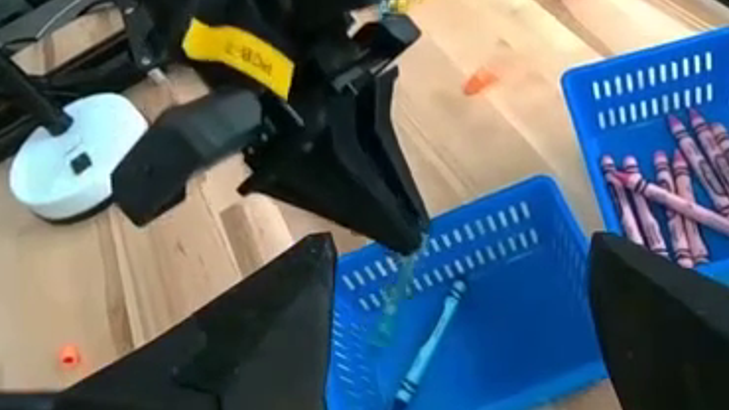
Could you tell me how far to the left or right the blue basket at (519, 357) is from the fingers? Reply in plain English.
5.0 cm right to line up with the blue basket at (519, 357).
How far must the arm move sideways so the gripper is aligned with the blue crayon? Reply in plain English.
Probably 1.0 cm left.
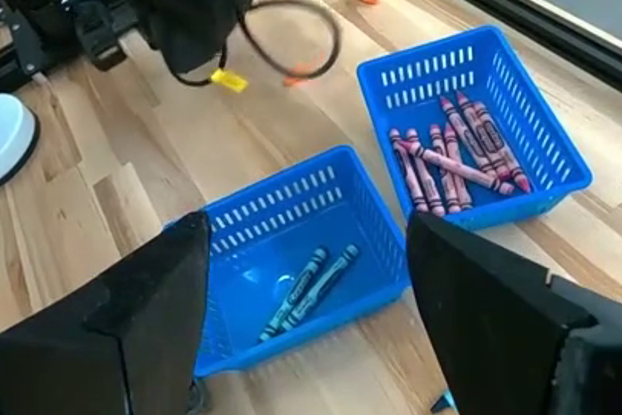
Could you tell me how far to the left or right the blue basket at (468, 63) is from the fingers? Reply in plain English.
15.1 cm right to line up with the blue basket at (468, 63).
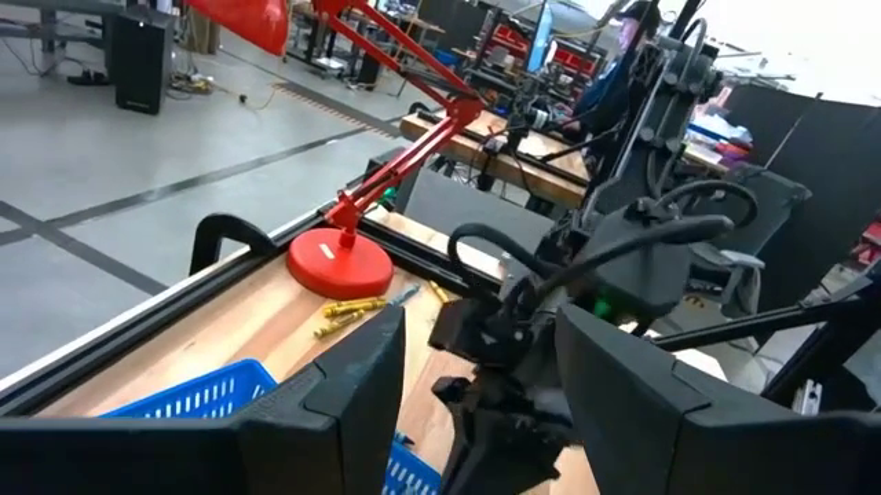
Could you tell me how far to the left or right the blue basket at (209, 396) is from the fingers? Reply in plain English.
19.6 cm left to line up with the blue basket at (209, 396).
